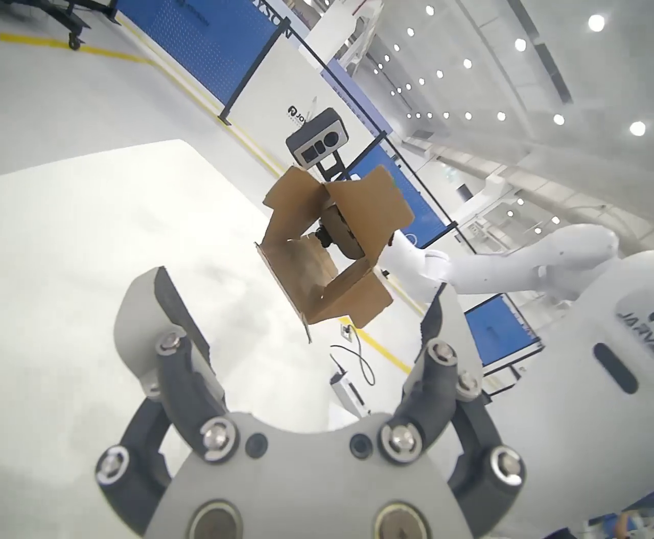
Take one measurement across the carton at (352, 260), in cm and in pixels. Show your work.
Actual size ≈ 12.2 cm
Opposite edges: (299, 168), (381, 311)
Size in pixels = √((381 − 299)² + (311 − 168)²) = 165 px
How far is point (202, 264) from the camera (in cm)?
43.6
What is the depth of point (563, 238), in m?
0.43
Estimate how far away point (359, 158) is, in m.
2.75
